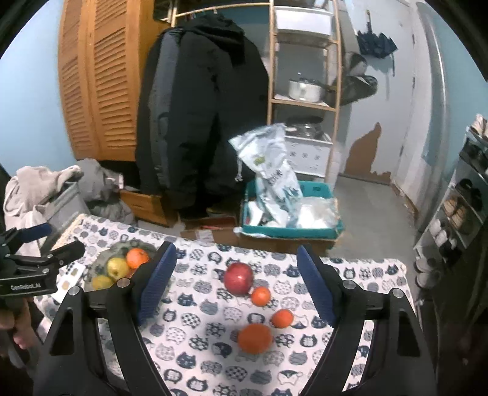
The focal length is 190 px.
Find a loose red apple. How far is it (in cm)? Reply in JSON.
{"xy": [238, 278], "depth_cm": 36.0}
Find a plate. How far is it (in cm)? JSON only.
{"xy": [101, 259], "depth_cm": 42.1}
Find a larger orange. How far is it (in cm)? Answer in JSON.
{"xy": [254, 338], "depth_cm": 26.8}
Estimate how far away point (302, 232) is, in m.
0.577
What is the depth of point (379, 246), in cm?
89.4
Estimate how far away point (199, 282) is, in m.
0.394
